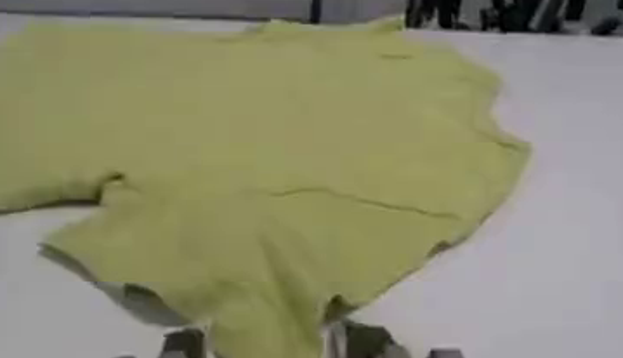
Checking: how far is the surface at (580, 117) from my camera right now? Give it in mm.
It's roughly 468 mm from the lens.
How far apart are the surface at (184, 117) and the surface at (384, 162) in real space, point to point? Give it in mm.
Roughly 162 mm in a straight line.
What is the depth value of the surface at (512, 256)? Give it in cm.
It's 29.4 cm away.
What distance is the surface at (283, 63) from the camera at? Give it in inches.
About 21.8 in.
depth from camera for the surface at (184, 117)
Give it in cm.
Estimated at 43.9 cm.
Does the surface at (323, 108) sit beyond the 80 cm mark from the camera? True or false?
False
